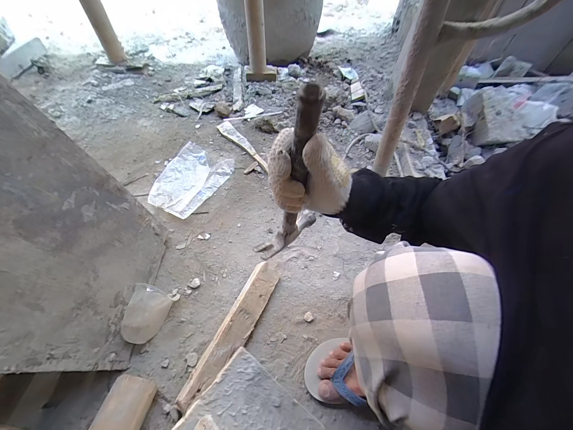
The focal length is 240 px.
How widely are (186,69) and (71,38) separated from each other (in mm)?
931

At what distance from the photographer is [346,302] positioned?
1.827ft

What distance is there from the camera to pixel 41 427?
1.384 ft

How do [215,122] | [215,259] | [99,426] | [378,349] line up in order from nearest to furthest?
[378,349] → [99,426] → [215,259] → [215,122]

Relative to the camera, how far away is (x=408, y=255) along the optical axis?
7.64 inches

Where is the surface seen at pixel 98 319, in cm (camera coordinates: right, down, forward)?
(-31.7, 17.7, 41.3)

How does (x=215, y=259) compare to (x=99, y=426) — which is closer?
(x=99, y=426)

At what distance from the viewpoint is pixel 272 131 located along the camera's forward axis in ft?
2.90

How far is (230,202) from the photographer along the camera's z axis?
70.3 centimetres

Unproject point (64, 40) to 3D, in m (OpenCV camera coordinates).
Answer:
(-1.309, -1.030, 1.442)

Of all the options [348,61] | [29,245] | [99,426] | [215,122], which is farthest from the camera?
[348,61]

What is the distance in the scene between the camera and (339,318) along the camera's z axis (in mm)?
536

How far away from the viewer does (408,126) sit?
0.81 metres

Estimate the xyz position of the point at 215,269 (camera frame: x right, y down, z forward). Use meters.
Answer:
(-0.171, 0.132, 0.590)

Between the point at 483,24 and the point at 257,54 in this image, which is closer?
the point at 483,24

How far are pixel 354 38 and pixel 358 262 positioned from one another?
4.512 feet

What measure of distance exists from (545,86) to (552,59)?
0.17m

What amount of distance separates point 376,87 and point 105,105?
1066 millimetres

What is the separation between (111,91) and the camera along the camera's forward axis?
1.00m

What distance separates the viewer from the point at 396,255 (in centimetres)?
20.2

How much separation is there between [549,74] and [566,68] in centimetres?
8.9

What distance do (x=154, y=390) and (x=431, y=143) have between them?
924 mm

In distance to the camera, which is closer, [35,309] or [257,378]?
[257,378]
